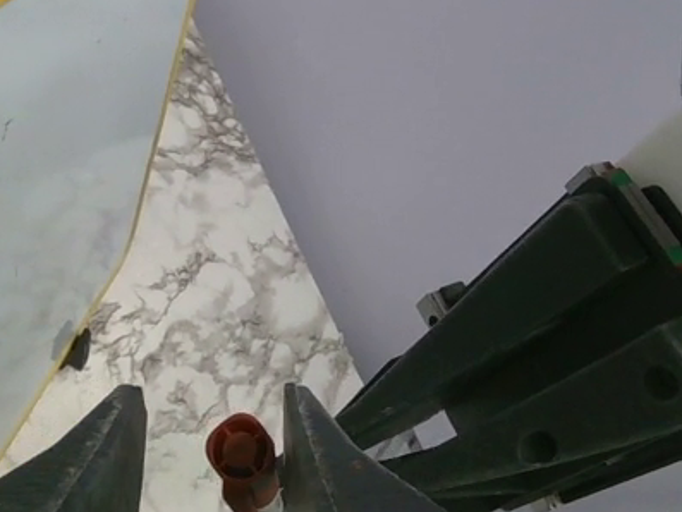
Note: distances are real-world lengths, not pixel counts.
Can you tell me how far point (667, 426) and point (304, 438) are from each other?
0.329 feet

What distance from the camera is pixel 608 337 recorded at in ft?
0.605

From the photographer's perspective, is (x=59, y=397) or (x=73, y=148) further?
(x=59, y=397)

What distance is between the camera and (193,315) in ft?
1.997

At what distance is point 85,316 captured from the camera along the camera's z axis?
467 mm

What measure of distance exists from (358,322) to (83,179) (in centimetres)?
53.1

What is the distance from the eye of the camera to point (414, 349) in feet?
0.668

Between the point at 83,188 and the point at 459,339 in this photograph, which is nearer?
the point at 459,339

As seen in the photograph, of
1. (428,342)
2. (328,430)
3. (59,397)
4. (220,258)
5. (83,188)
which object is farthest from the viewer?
(220,258)

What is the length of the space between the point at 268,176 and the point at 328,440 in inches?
29.04

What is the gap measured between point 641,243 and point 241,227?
0.564 m

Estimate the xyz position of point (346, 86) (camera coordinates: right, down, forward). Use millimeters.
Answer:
(3, -171, 776)

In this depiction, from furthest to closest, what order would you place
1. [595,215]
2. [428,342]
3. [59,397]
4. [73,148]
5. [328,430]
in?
[59,397] → [73,148] → [428,342] → [595,215] → [328,430]

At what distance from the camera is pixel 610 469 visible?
21.0cm

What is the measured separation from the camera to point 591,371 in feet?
0.589

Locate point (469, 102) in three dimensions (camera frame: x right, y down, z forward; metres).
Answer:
(0.120, -0.145, 0.740)

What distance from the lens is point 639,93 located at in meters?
0.688

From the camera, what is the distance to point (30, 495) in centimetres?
8.2

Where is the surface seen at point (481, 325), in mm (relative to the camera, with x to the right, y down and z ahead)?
(35, 18, 195)

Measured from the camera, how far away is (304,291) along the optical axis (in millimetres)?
785

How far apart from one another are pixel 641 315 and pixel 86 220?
286 millimetres

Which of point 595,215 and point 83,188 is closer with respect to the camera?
point 595,215

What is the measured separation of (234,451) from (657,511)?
2.489 feet
